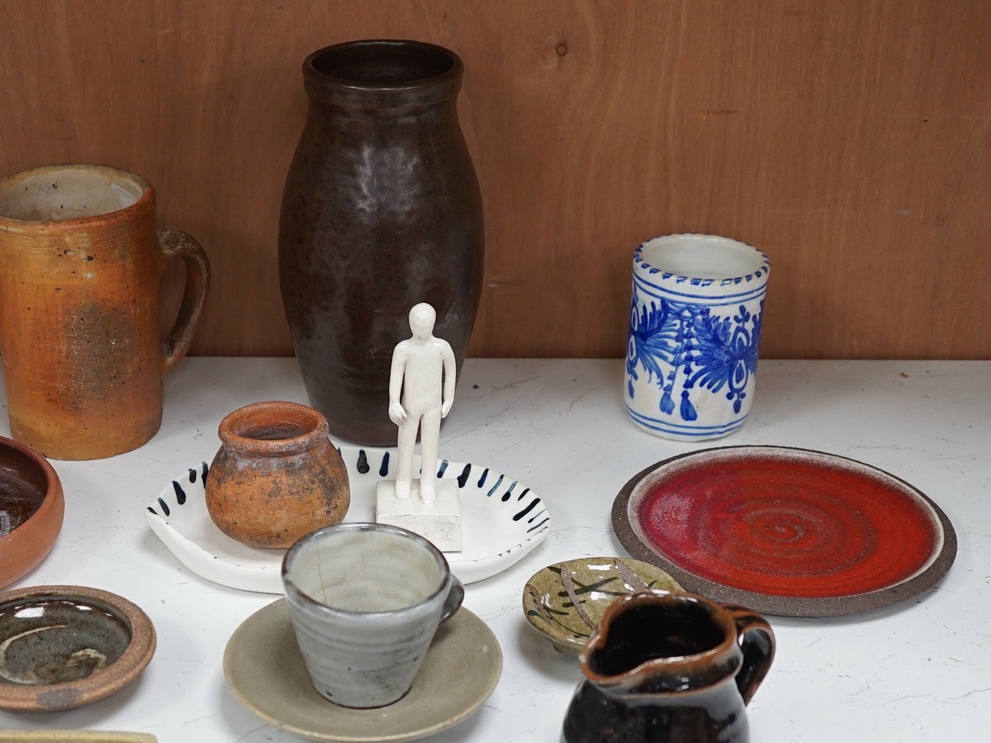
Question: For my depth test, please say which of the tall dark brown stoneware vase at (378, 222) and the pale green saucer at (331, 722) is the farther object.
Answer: I'd go with the tall dark brown stoneware vase.

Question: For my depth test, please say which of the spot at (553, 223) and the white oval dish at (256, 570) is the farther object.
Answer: I'd go with the spot at (553, 223).

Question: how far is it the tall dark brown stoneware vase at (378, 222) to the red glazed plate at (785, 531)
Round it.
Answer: It's about 29cm.

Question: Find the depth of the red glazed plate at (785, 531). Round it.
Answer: Its depth is about 118cm.

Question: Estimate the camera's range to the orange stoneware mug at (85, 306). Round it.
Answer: I'd estimate 121cm.

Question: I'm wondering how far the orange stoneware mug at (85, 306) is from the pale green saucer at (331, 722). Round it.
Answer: Looks like 33cm.

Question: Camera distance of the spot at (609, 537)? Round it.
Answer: Approximately 118cm.

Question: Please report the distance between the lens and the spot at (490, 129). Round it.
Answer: It's about 131cm away.

